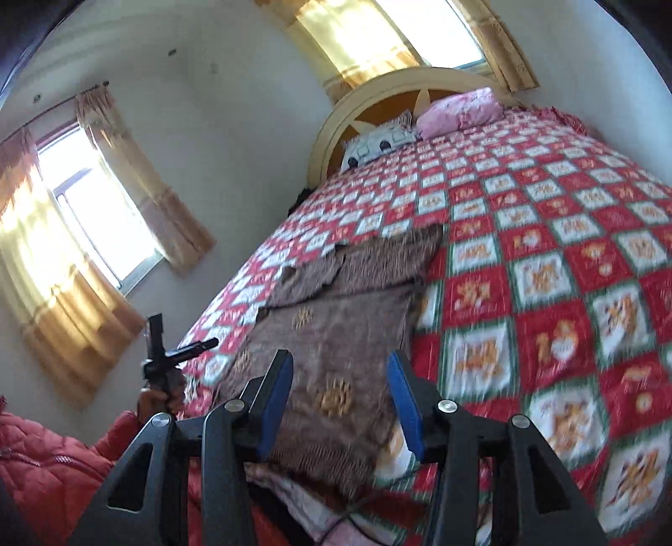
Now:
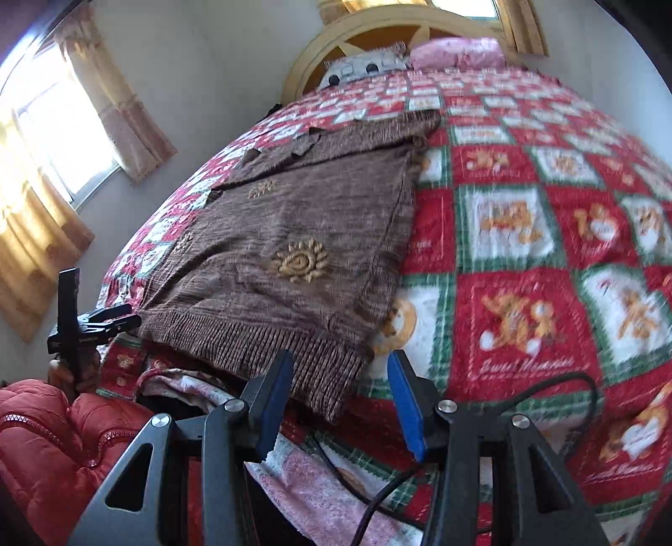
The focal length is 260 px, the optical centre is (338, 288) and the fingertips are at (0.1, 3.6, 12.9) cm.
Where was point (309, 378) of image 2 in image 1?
[340, 476]
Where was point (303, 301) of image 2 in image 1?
[336, 432]
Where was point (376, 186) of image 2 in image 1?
[385, 334]
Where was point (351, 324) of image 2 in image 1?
[364, 447]
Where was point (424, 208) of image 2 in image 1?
[417, 355]
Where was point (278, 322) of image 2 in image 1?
[322, 442]
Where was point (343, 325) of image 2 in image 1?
[359, 448]
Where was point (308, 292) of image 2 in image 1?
[339, 425]
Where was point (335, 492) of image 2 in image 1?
[358, 538]
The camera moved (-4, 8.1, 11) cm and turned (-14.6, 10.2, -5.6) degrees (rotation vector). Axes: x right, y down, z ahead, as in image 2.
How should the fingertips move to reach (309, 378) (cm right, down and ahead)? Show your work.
Match in image 1: (340, 476)
Lens distortion: significant, but it mostly cancels in the depth
With the camera's turn undone = (340, 476) rotated by (14.6, -10.2, 5.6) degrees = (283, 389)
Shift in x = 283 - 309 = -26 px
Pixels from centre = 283 - 338 = -55 px
Depth = (focal length * move right - pixels from centre * move ahead) / shift = (260 * (-4) - (-55) * 11) / (-26) = (-1040 - (-605)) / (-26) = -435 / (-26) = 16.7 cm
Right of the camera: about -2.0 cm
Down from the camera: about 6.0 cm
Offset = (right, down, depth) - fingertips = (-2.0, 6.0, 16.7) - (0.1, 3.6, 12.9) = (-2.1, 2.4, 3.8) cm
Between the fingers? no
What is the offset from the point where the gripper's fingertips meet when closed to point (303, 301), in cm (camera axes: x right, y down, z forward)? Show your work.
Match in image 1: (336, 432)
Lens distortion: too large to triangulate
Depth by eye: about 18.0 cm
Right of the camera = (x - centre x) * depth / focal length = (303 - 338) * 18.0 / 260 = -2.4 cm
Down from the camera = (y - centre y) * depth / focal length = (301 - 288) * 18.0 / 260 = 0.9 cm
Offset = (right, down, depth) - fingertips = (-2.4, 0.9, 18.0) - (0.1, 3.6, 12.9) = (-2.5, -2.7, 5.1) cm
Between the fingers? no
